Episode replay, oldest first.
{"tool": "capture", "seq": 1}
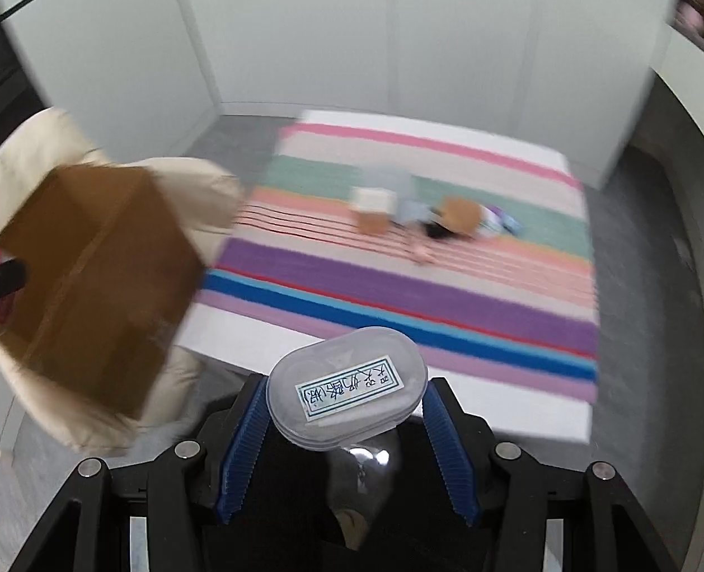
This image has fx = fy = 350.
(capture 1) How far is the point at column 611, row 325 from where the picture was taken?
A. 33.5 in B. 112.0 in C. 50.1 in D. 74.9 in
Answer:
A
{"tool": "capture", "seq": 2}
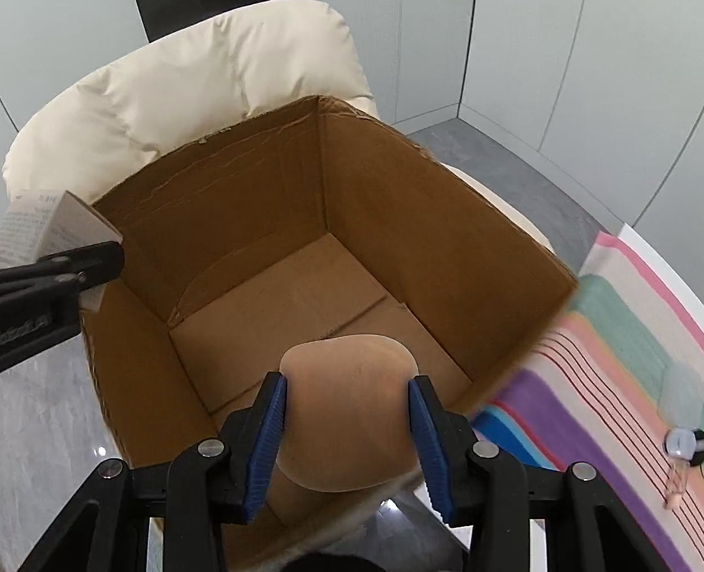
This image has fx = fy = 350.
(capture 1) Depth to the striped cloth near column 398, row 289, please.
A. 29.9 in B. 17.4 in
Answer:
B
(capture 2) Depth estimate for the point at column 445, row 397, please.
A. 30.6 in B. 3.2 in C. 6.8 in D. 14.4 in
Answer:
D
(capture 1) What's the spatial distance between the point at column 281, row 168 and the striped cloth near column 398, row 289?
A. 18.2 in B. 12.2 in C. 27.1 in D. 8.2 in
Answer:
B
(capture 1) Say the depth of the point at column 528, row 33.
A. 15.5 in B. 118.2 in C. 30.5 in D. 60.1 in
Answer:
C
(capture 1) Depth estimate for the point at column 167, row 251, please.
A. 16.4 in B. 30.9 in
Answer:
A
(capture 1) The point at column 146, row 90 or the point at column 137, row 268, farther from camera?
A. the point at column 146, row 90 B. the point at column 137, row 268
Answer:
A
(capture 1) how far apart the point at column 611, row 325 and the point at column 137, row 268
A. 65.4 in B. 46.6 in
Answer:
B
